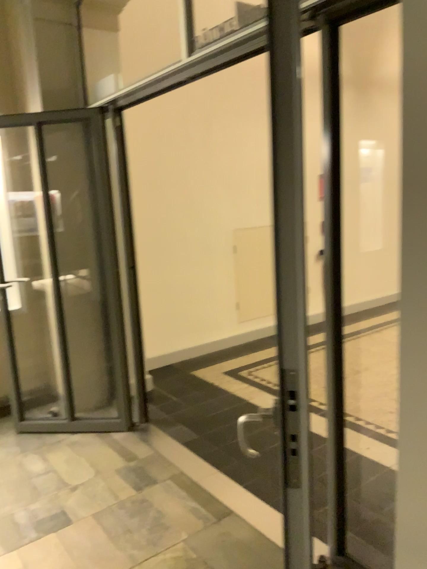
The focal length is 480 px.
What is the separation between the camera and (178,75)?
2.31 metres

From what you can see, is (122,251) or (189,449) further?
(122,251)

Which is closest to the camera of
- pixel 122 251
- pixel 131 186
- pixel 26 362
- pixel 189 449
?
pixel 189 449

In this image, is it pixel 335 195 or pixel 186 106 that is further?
pixel 186 106

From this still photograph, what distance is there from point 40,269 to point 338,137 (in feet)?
10.3

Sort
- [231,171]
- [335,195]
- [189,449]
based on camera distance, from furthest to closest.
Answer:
[231,171] → [189,449] → [335,195]

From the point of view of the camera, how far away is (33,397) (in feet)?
12.3

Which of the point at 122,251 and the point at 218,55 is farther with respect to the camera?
the point at 122,251

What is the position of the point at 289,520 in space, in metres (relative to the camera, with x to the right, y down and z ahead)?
(0.19, 0.59, 1.16)

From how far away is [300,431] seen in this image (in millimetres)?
1130

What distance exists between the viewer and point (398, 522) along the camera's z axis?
1.32 m

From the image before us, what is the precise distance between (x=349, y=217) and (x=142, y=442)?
2.11m

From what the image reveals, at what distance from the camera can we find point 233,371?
4.22 metres

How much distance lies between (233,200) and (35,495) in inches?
129

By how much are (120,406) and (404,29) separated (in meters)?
2.92

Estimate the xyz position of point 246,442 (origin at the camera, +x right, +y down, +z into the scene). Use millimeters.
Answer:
(213, 1019, 2969)

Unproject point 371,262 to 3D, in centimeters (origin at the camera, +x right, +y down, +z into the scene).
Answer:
(55, -6, 166)

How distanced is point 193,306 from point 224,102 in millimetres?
2045

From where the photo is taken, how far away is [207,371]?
4.27 meters

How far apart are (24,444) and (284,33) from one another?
3.10 m

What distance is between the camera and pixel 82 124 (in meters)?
3.01

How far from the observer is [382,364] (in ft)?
5.41

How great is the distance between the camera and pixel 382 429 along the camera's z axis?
66.3 inches
